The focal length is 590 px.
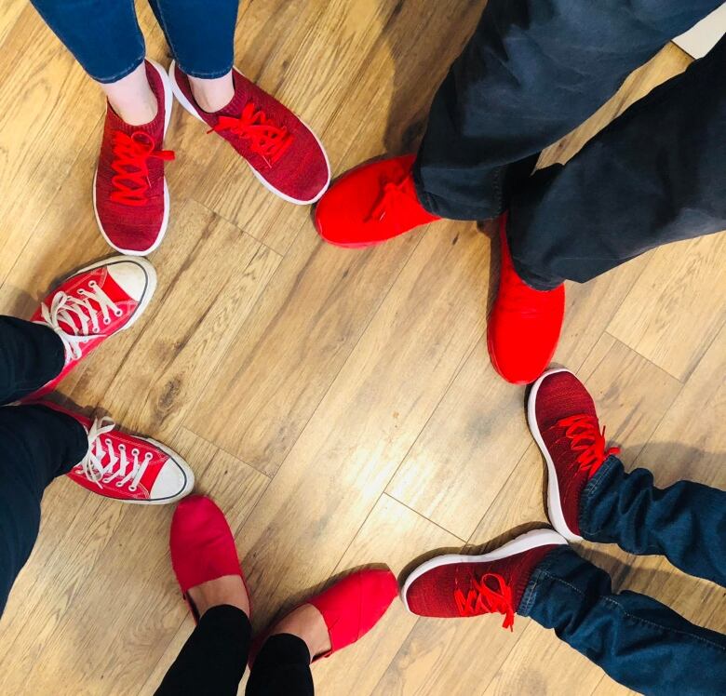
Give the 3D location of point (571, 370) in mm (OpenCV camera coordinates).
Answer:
(376, 41, 1061)

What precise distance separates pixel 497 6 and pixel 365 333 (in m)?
0.55

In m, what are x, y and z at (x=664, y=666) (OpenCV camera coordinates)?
(0.46, 0.49, 0.90)

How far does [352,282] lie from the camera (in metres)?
1.02

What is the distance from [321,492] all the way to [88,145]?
0.70 m

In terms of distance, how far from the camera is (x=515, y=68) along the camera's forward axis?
0.58 meters

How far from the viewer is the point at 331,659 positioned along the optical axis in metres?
1.02

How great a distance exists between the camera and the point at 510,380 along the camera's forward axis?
103cm

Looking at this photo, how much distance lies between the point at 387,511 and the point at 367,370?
249 millimetres

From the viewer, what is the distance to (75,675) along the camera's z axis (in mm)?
987

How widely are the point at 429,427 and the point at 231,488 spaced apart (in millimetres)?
360

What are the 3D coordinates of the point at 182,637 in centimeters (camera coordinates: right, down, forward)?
(-31, 49, 100)

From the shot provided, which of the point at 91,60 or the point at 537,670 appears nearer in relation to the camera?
the point at 91,60

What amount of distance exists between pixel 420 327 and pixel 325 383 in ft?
0.63

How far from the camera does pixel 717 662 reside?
89 cm

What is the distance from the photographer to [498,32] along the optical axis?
58 centimetres

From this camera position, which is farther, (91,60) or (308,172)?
(308,172)

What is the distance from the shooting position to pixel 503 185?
0.85m

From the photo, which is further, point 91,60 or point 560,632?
point 560,632

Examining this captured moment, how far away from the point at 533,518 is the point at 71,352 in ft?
2.74

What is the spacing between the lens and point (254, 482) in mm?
1018
